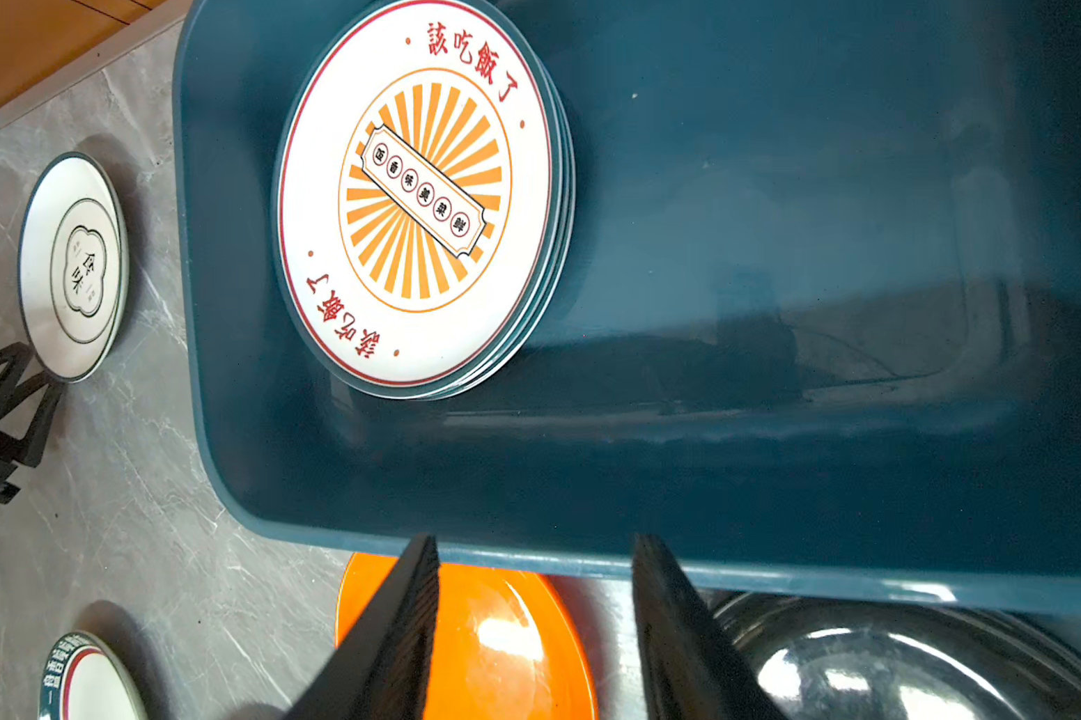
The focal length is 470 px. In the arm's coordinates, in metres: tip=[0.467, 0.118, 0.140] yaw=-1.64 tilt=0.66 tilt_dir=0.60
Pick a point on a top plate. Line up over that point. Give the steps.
Top plate: at (421, 135)
Where the gripper would land: (650, 426)
Error right in the image ~ -0.101 m
Error up in the image ~ 0.125 m
Image right, in the arm's axes = (cos(yaw), sin(yaw)) = (cos(-1.64), sin(-1.64)) = (-0.069, -0.998)
Image up, in the arm's axes = (-sin(yaw), cos(yaw)) = (0.998, -0.069)
Move = error right * image right + error up * image up = -0.101 * (-0.069, -0.998) + 0.125 * (0.998, -0.069) = (0.132, 0.092) m
Target = tip + move = (0.467, 0.118) + (0.132, 0.092) = (0.599, 0.210) m
Distance to move = sqrt(0.132**2 + 0.092**2) = 0.161 m
Lined up before moving (within 0.02 m)? 0.161 >= 0.02, so no
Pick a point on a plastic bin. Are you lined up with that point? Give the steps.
Plastic bin: at (863, 367)
Where the gripper would land: (650, 426)
Error right in the image ~ 0.076 m
Error up in the image ~ 0.026 m
Image right, in the arm's axes = (cos(yaw), sin(yaw)) = (cos(-1.64), sin(-1.64)) = (-0.069, -0.998)
Image up, in the arm's axes = (-sin(yaw), cos(yaw)) = (0.998, -0.069)
Move = error right * image right + error up * image up = 0.076 * (-0.069, -0.998) + 0.026 * (0.998, -0.069) = (0.021, -0.078) m
Target = tip + move = (0.467, 0.118) + (0.021, -0.078) = (0.488, 0.040) m
Distance to move = sqrt(0.021**2 + (-0.078)**2) = 0.081 m
Lined up (within 0.02 m)? 0.081 >= 0.02, so no
